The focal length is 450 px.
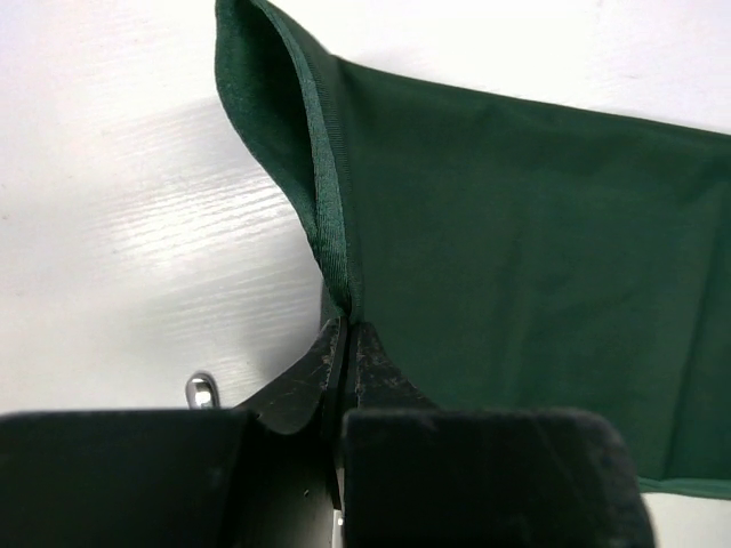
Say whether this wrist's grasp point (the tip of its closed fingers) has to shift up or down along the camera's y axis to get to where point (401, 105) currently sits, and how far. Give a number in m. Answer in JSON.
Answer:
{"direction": "up", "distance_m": 0.110}

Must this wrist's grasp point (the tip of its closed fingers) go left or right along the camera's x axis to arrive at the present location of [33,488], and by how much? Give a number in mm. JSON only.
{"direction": "left", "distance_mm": 17}

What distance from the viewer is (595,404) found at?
28.8 cm

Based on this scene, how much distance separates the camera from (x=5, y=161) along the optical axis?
238mm

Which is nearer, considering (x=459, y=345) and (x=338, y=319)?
(x=338, y=319)

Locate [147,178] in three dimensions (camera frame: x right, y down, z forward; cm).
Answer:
(-12.3, -5.7, 24.6)

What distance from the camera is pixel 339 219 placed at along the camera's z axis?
0.134 meters

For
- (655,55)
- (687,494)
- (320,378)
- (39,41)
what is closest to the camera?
(320,378)

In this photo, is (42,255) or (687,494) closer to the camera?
(42,255)

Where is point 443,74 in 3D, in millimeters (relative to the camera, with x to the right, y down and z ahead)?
(41, -113, 245)

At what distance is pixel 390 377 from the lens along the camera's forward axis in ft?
0.309

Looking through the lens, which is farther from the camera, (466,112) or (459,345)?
(459,345)

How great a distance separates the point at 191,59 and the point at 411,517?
0.262 m

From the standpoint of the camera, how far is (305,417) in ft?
0.233

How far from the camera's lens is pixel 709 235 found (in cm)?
27.6

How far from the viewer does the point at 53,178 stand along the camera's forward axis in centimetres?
24.3

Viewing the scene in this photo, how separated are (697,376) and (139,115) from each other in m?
0.378

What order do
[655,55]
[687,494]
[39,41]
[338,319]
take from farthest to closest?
[687,494]
[655,55]
[39,41]
[338,319]

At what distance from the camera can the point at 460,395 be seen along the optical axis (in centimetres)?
28.0

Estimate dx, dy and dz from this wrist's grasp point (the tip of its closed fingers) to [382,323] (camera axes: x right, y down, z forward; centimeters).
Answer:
(1.4, 0.9, 11.6)

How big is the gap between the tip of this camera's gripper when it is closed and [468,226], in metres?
0.136

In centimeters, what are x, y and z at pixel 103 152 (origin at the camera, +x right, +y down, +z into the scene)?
(-14.5, -7.0, 24.2)

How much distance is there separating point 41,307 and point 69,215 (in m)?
0.058

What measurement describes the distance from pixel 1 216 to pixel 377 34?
229mm

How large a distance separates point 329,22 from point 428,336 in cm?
18.3

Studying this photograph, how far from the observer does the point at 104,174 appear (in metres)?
0.244

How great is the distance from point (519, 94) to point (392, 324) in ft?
0.492
